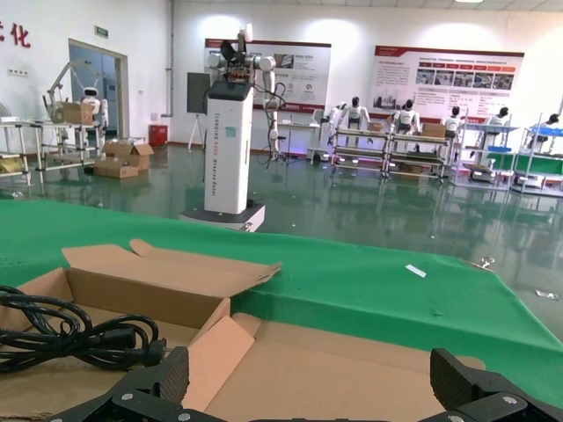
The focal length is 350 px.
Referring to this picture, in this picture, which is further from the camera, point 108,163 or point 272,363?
point 108,163

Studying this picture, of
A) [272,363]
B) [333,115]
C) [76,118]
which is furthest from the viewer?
[333,115]

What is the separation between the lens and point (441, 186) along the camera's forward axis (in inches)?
208.53

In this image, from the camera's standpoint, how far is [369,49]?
601.0 cm

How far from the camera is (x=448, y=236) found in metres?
3.260

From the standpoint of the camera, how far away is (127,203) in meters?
3.677

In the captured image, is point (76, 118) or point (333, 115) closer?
point (76, 118)

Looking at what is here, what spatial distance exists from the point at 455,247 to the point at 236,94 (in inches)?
88.24

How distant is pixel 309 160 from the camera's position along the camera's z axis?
641.8cm

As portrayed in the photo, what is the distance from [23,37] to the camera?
177.81 inches

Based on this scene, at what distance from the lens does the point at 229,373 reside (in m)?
0.359

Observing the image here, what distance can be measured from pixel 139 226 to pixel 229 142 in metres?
1.798

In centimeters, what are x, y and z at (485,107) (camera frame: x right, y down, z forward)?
(344.4, -180.1, 582.8)

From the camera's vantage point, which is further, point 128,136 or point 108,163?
point 128,136

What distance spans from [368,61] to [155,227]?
6170 millimetres

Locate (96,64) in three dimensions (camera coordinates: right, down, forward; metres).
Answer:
(-3.096, -2.460, 5.645)

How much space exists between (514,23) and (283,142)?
4.235m

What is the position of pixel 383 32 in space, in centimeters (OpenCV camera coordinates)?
(172.1, -311.4, 590.6)

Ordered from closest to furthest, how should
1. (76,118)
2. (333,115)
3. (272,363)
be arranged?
1. (272,363)
2. (76,118)
3. (333,115)

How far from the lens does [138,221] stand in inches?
33.36

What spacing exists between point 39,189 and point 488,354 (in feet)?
15.296

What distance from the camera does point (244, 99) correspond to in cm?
243.0

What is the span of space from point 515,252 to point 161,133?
6269mm
